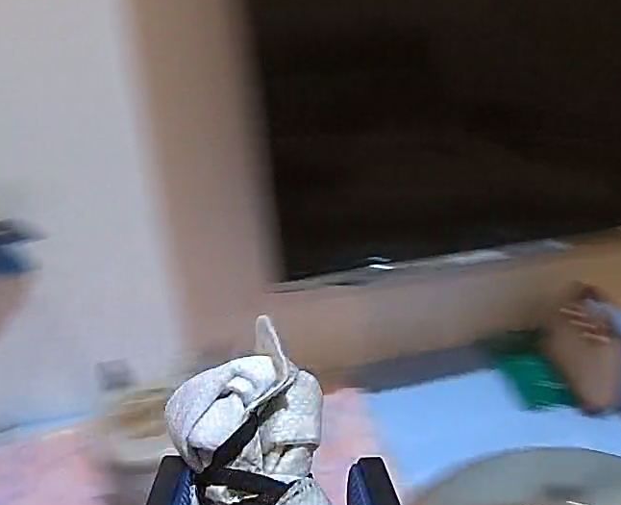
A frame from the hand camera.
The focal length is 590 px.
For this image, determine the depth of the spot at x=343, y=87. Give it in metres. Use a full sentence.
The spot at x=343, y=87 is at a depth of 0.430 m.
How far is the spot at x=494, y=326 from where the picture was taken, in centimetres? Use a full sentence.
The distance from the camera to the spot at x=494, y=326 is 65.8 cm.
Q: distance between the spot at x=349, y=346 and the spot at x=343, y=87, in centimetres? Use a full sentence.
The spot at x=349, y=346 and the spot at x=343, y=87 sit about 30.1 cm from each other.
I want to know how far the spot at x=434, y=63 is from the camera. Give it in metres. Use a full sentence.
The distance from the camera to the spot at x=434, y=63 is 0.435 m.
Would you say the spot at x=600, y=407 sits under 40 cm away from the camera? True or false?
False.
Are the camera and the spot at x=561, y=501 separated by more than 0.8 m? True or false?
False.
